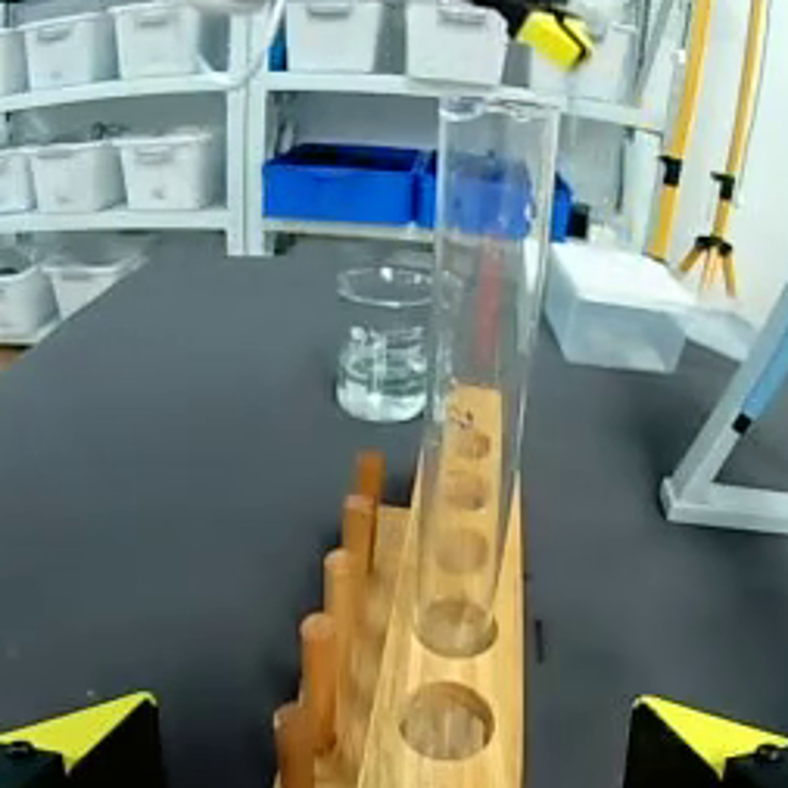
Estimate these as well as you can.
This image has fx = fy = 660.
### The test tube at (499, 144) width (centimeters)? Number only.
1.8

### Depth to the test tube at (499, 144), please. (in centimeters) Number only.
9.5

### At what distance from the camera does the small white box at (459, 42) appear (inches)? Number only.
54.6

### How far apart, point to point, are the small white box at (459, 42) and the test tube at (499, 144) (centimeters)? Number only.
165.8

